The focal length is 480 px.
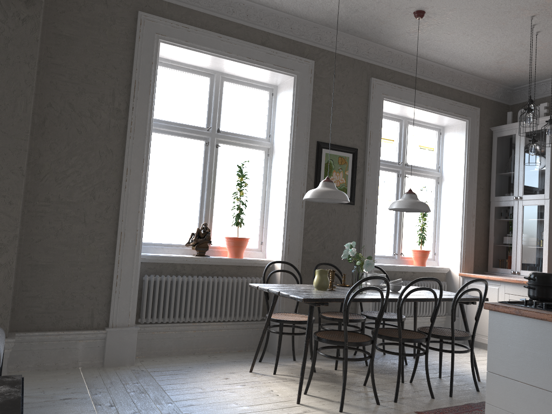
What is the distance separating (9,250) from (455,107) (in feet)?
16.4

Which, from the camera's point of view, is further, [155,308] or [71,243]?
[155,308]

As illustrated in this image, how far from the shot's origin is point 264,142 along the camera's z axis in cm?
506

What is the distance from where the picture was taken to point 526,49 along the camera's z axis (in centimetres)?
508

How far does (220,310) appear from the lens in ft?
15.0

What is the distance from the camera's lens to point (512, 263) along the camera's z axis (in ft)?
19.0

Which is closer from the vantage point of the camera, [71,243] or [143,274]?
[71,243]

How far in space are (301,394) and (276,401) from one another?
258mm

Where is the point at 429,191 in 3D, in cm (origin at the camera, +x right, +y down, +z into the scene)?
(311, -37, 1113)

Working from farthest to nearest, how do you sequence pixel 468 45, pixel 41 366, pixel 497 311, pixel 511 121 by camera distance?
pixel 511 121 > pixel 468 45 > pixel 41 366 > pixel 497 311

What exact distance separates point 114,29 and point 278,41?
1.55 meters

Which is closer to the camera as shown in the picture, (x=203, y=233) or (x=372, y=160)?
(x=203, y=233)

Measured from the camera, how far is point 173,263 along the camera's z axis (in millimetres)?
4400

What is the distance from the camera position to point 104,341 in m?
3.86

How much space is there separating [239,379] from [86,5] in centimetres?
325

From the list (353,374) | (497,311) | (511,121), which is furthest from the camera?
(511,121)

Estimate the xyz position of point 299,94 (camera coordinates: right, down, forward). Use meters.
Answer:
(0.03, -1.14, 4.83)

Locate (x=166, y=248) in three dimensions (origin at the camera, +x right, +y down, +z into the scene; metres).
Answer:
(-1.23, 0.40, 4.52)

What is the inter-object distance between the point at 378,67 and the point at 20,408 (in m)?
4.62

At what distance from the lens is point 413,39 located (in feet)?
16.4

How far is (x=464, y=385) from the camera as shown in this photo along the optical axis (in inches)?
158

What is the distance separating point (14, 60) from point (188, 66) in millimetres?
1606

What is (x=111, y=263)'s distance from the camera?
3931 millimetres
